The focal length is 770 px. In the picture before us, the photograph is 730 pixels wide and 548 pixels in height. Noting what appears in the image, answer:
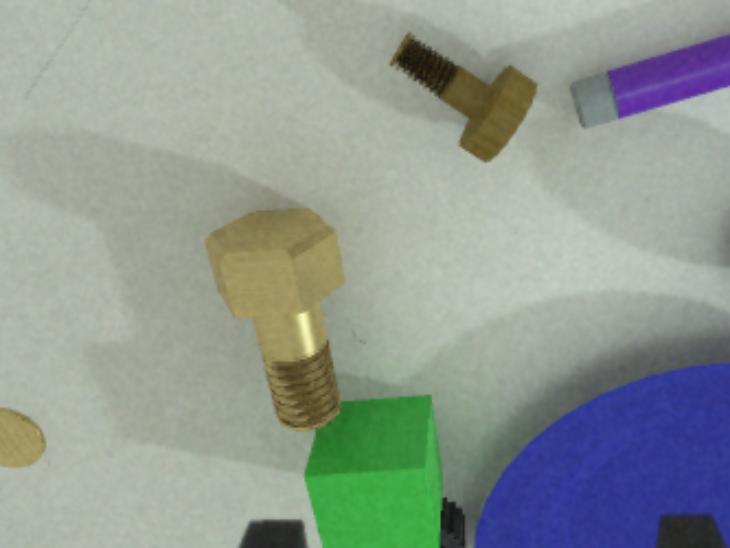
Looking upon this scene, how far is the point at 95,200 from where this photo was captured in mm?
236

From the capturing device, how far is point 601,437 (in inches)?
9.49

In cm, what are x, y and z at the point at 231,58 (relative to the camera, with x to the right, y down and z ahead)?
(-3.4, -5.6, 21.1)

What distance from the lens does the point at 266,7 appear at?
204 millimetres

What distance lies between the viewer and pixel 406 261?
0.23 m

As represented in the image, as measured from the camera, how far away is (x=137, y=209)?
9.28 inches

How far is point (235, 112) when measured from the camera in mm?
218

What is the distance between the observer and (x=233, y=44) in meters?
0.21

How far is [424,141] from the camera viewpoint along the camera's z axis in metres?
0.21
